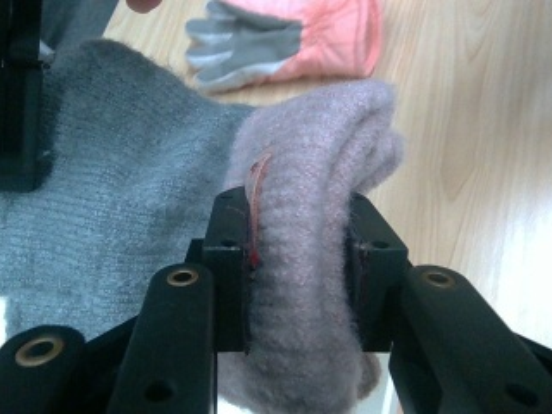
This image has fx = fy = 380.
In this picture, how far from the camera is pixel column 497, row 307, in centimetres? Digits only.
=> 25.4
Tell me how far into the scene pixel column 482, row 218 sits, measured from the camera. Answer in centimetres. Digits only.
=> 27.7
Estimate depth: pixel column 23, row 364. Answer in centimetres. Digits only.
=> 5.0
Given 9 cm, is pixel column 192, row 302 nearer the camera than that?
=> yes
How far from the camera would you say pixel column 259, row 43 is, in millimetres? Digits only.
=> 366
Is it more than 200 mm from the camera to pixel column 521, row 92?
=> yes
